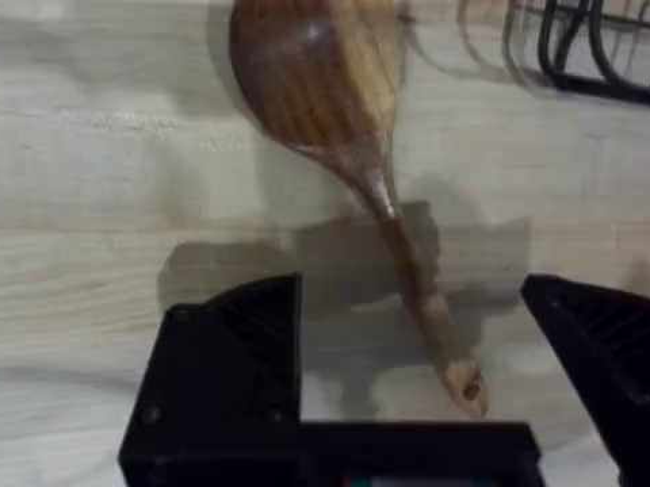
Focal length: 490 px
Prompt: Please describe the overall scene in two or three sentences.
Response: A brown wooden utensil with a rounded head and a slender handle rests on a pale, wood-grained surface. The black jaws of a gripper appear in the lower part of the view, and part of a black wire object is visible in the upper right corner. Several soft shadows fall across the surface.

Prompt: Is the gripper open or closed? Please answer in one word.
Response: Open

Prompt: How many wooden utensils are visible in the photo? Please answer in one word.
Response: One

Prompt: what's the real distance the point at column 577, row 138 to the point at column 76, row 31
Response: approximately 23.3 centimetres

Prompt: The point at column 475, row 296 to the point at column 585, row 318, how far?
Response: approximately 8.6 centimetres

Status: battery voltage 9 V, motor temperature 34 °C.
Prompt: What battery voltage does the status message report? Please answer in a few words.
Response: 9 V

Prompt: How far into the scene is the spoon at column 351, row 161, counting from the camera?
Response: approximately 21.1 centimetres

Prompt: How far back from the lens is the point at column 4, row 276?
Response: approximately 18.7 centimetres

